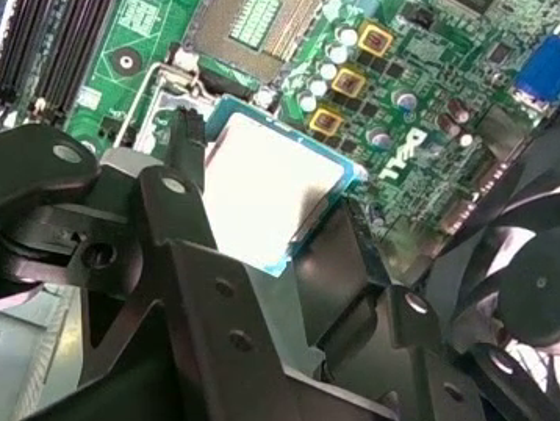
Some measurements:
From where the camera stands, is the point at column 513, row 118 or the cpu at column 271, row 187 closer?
The cpu at column 271, row 187 is closest.

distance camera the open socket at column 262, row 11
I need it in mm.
Somewhere near 235 millimeters.

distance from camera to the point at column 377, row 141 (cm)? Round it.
26 centimeters.

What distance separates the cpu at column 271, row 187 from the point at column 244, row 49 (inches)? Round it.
Around 4 inches, point to point.

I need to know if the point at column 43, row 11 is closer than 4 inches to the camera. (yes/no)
no

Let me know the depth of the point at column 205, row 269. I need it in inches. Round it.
Approximately 4 inches.

